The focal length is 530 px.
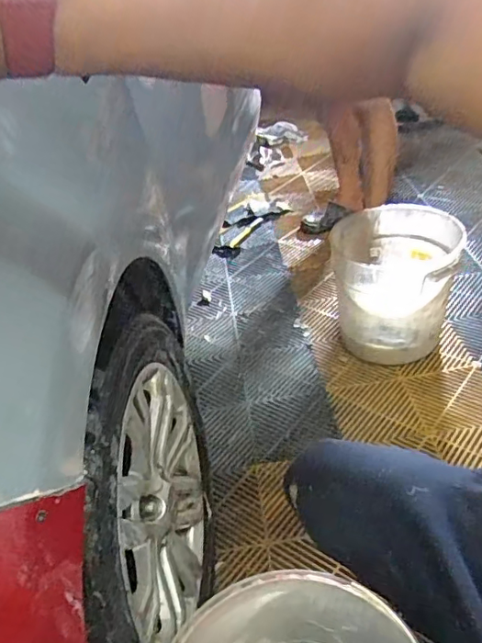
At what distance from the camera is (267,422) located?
123.2 cm

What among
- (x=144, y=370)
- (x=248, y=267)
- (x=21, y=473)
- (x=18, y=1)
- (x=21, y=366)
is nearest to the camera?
(x=18, y=1)

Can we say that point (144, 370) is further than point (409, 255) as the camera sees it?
No

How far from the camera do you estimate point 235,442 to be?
1.196 m

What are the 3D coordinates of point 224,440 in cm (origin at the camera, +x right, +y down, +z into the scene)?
(-3.7, 28.5, 120.6)

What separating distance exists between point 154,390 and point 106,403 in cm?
20.9

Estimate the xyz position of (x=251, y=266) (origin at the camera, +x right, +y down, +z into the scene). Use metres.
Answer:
(0.038, -0.169, 1.825)

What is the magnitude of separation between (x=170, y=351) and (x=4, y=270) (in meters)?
0.429

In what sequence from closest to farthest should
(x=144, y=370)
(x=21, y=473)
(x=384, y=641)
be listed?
(x=21, y=473) < (x=384, y=641) < (x=144, y=370)

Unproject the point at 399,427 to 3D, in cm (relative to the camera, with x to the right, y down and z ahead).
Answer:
(36.7, 24.9, 117.3)

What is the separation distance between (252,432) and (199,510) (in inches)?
13.34

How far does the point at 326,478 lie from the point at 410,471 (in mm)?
113

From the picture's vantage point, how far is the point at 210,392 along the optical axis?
4.364ft

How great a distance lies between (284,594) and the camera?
0.604 metres

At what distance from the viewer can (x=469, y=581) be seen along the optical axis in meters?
0.511

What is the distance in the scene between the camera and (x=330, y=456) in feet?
2.280

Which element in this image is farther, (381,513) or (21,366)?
(381,513)

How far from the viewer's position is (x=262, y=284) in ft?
5.742

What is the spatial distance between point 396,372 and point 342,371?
13.5 cm

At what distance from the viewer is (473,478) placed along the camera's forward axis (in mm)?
608

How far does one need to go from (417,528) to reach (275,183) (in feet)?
6.198

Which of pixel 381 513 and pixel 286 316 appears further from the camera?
pixel 286 316

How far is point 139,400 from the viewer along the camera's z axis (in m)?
0.655
